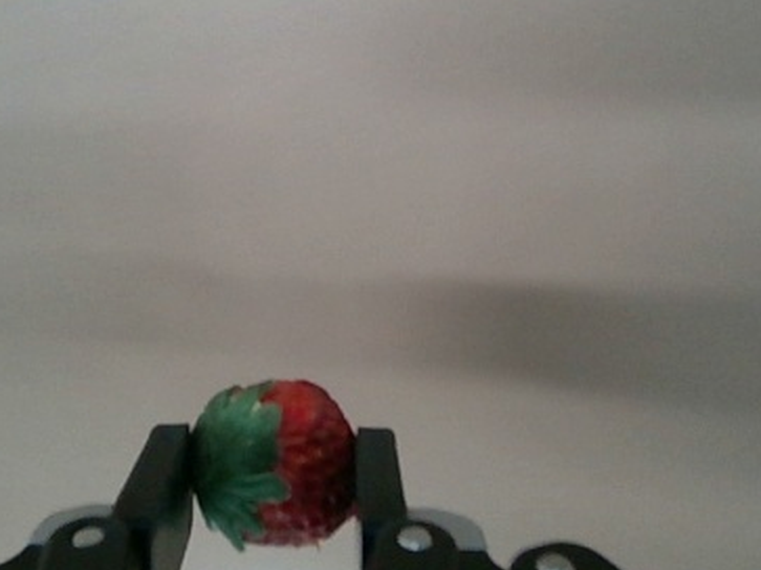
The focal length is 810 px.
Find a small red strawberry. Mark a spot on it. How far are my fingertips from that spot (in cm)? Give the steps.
Where the fingertips would meet: pixel (276, 476), depth ≈ 16.4 cm
Small red strawberry: pixel (275, 439), depth ≈ 14.9 cm
Forward = object depth - fingertip depth = 14.9 - 16.4 = -1.5 cm
Right of the fingertips ≈ 0.1 cm
Down from the fingertips ≈ -1.2 cm
Total distance = √(forward² + right² + down²) = √((-1.5)² + 0.1² + (-1.2)²) = 1.9 cm
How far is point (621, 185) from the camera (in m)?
0.222
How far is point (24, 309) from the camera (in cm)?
28.8
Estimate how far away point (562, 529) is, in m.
0.262
